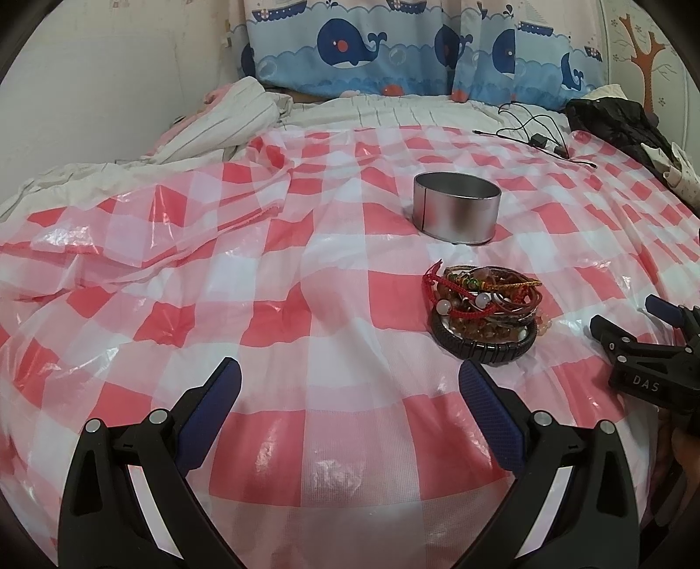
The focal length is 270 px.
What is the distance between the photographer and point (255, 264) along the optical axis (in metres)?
0.249

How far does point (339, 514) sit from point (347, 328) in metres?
0.111

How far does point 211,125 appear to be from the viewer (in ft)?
1.735

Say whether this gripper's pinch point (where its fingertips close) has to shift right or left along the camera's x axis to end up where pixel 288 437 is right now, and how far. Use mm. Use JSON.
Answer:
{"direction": "left", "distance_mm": 31}

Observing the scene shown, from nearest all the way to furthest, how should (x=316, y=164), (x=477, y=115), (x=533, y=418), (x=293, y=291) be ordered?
(x=533, y=418) < (x=293, y=291) < (x=316, y=164) < (x=477, y=115)

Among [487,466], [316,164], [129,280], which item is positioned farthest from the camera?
[316,164]

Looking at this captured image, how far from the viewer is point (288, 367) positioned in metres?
0.163

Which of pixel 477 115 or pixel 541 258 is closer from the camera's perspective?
pixel 541 258

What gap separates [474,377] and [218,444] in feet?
0.445

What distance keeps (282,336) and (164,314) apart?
0.131 metres

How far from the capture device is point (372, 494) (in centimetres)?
9.7

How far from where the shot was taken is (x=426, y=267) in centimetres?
22.2

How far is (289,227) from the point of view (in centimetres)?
27.5

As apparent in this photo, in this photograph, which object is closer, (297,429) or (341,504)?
(341,504)

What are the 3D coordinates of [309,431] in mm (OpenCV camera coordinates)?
(-20, 77, 127)

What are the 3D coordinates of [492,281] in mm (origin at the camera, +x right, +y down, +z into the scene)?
(105, -3, 176)

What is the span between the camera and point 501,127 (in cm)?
63.6

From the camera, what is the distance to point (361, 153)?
497 mm

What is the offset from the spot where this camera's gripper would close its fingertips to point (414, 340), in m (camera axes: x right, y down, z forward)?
(0.041, -0.001, 0.029)

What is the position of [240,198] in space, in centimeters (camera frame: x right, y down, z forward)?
(-14.4, -11.7, 32.9)

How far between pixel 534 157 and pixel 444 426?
0.587 meters

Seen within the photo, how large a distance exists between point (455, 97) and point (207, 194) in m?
0.941

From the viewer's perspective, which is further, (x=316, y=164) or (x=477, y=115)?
(x=477, y=115)

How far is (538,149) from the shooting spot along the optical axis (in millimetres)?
500

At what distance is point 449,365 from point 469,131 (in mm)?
731

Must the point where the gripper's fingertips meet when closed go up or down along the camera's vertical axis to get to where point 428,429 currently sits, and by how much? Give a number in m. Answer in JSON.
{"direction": "down", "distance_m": 0.036}

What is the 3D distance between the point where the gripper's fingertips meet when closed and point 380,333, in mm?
40
